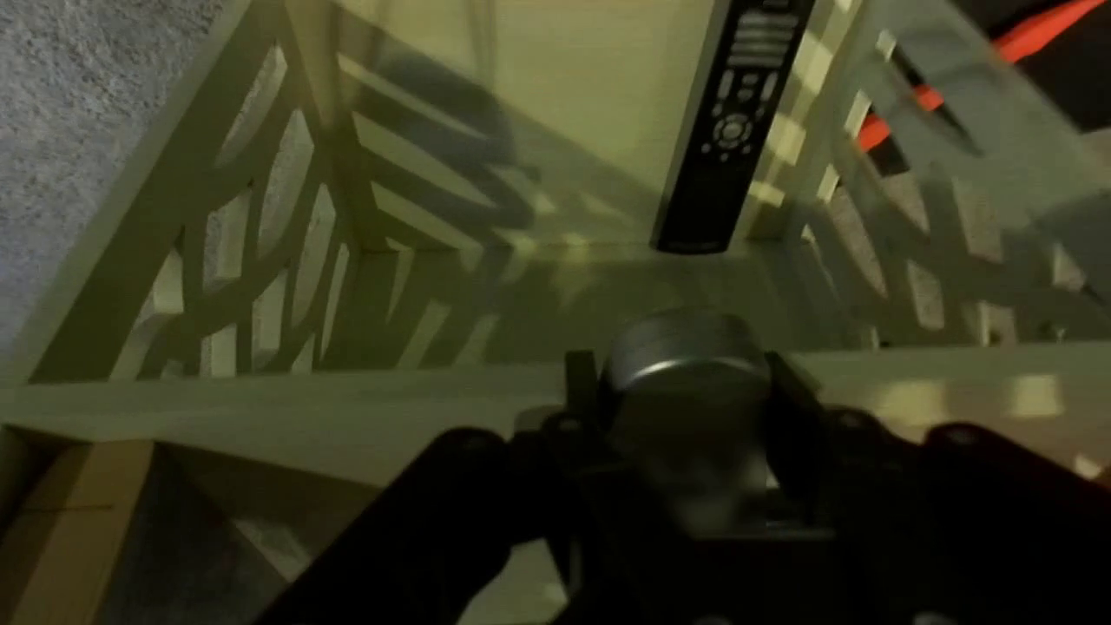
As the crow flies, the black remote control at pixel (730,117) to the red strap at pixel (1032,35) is 0.269 metres.
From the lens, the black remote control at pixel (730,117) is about 0.443 metres away.
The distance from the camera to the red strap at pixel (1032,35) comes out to 0.497 metres.
